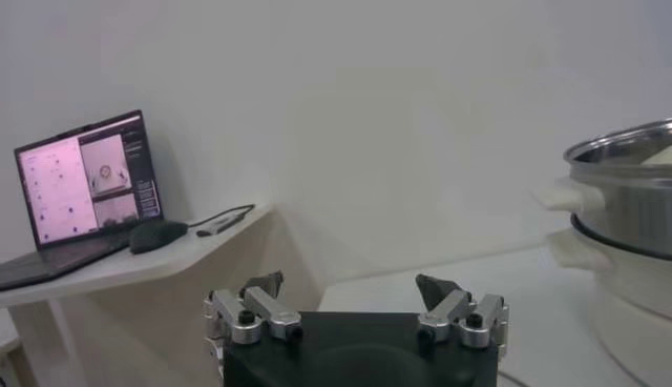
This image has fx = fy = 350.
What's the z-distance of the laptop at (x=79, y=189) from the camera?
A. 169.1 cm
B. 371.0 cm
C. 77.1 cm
C
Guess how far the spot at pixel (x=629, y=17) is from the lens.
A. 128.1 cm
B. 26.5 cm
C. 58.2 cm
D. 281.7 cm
C
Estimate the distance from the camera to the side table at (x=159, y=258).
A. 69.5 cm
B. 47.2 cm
B
